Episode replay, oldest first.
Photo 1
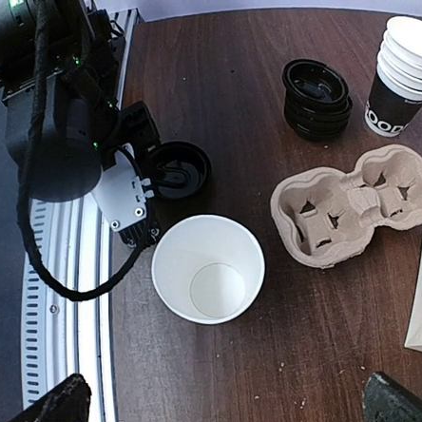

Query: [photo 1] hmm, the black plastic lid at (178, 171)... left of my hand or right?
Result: Left
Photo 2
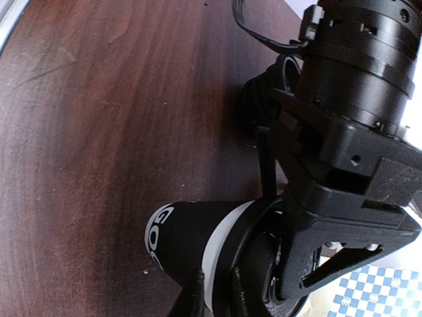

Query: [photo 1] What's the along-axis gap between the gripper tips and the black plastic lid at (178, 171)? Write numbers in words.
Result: Thirty-two centimetres
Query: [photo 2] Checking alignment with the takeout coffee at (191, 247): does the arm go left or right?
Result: Left
